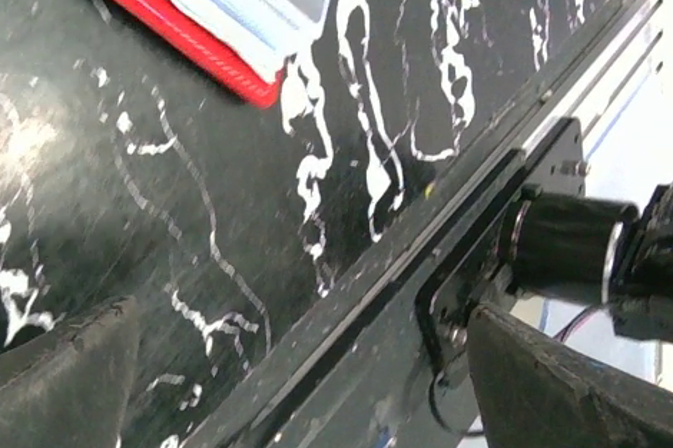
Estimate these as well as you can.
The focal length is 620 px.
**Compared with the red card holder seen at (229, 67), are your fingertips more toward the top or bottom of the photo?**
bottom

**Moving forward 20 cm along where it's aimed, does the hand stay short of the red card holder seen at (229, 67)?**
no

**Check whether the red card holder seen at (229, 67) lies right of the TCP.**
no

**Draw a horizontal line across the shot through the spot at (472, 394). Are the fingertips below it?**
no

